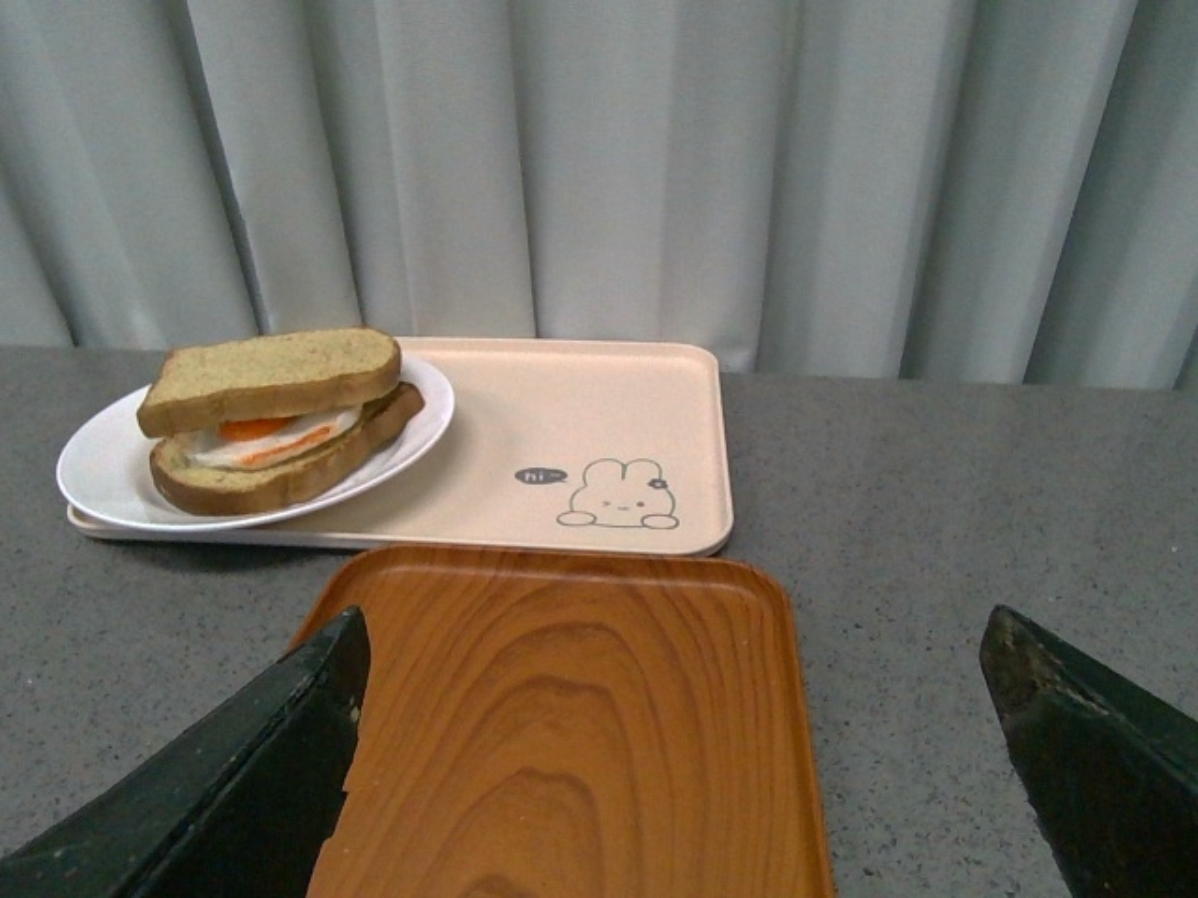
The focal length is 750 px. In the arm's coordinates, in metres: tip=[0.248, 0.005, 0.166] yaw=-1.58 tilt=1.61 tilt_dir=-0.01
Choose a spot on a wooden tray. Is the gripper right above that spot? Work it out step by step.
Wooden tray: at (584, 721)
Spot straight below the gripper: below the image
Error right in the image ≈ -0.021 m
Error up in the image ≈ 0.147 m
Image right, in the arm's axes = (cos(yaw), sin(yaw)) = (cos(-1.58), sin(-1.58)) = (-0.009, -1.000)
Image up, in the arm's axes = (-sin(yaw), cos(yaw)) = (1.000, -0.009)
Move = error right × image right + error up × image up = -0.021 × (-0.009, -1.000) + 0.147 × (1.000, -0.009) = (0.147, 0.020) m
Goal = tip + move = (0.248, 0.005) + (0.147, 0.020) = (0.395, 0.025) m
Length of the move = √(0.147² + 0.020²) = 0.148 m
Lined up (within 0.02 m)? 0.148 ≥ 0.02, so no
